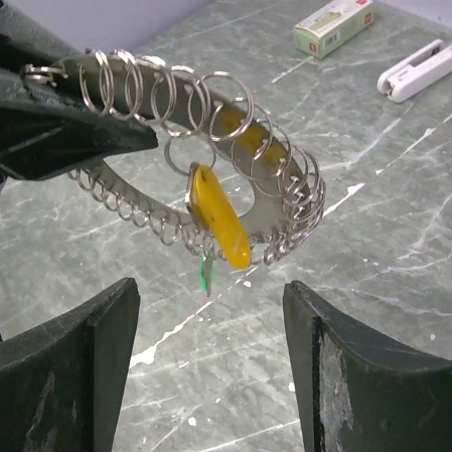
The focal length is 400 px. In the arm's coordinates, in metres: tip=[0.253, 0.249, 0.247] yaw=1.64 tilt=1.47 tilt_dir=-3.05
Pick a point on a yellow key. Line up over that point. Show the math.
Yellow key: pixel (210, 203)
Going straight down, the gripper lands at: (286, 404)
Offset right in the picture ≈ 0.002 m
Offset up in the picture ≈ 0.025 m
Picture right, in the arm's axes = (cos(yaw), sin(yaw)) = (cos(1.64), sin(1.64)) = (-0.069, 0.998)
Picture up, in the arm's axes = (-sin(yaw), cos(yaw)) = (-0.998, -0.069)
Move = offset right × picture right + offset up × picture up = 0.002 × (-0.069, 0.998) + 0.025 × (-0.998, -0.069) = (-0.025, 0.000) m
Target = tip + move = (0.253, 0.249) + (-0.025, 0.000) = (0.228, 0.249) m
Distance to move = √((-0.025)² + 0.000²) = 0.025 m
Already lined up (within 0.02 m)? 0.025 ≥ 0.02, so no
